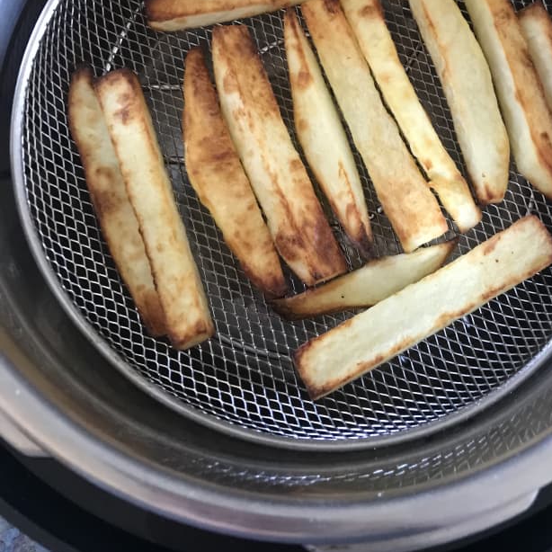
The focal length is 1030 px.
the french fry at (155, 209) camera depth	321 mm
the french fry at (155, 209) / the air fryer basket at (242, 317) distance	57 mm
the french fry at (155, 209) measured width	12 mm
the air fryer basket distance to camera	353 mm
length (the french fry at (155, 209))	89 mm
